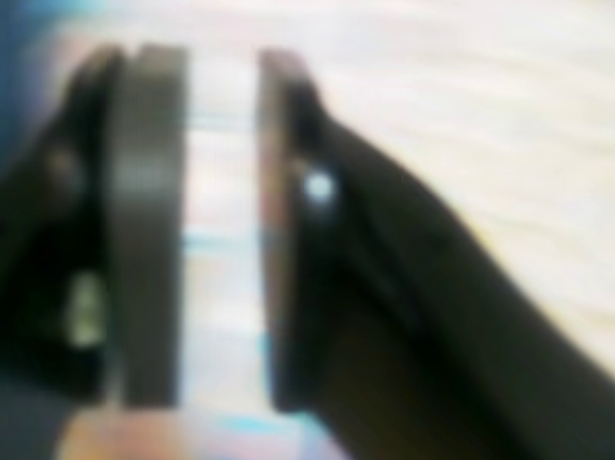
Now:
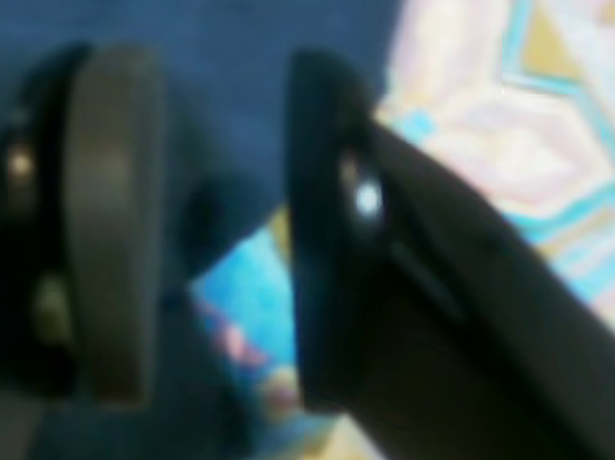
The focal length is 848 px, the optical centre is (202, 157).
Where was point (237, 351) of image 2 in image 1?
out of view
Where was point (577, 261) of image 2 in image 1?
[227, 261]
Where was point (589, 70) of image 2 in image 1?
[214, 101]
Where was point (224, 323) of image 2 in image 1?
out of view
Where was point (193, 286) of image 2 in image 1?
out of view
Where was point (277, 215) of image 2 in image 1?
out of view
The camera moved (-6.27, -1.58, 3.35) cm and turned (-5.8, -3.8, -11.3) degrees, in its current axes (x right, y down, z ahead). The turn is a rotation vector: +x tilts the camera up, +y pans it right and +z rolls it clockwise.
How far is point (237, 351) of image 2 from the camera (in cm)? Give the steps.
Match in image 1: out of view, so can't triangulate
Estimated depth ≈ 18.4 cm
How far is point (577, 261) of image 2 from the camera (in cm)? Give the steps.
Match in image 1: (227, 261)
Lens distortion: small
Corrected for the turn = (227, 261) rotated by (5.8, 3.8, 11.3) degrees = (270, 184)
Disparity in x = 270 − 577 = -307 px
Pixels from centre = 270 − 202 = 68 px
Depth = (focal length × move right − pixels from centre × move ahead) ÷ disparity = (848 × (-6.27) − 68 × 3.35) ÷ (-307) = (-5316.96 − 227.8) ÷ (-307) = -5544.76 ÷ (-307) = 18.1 cm
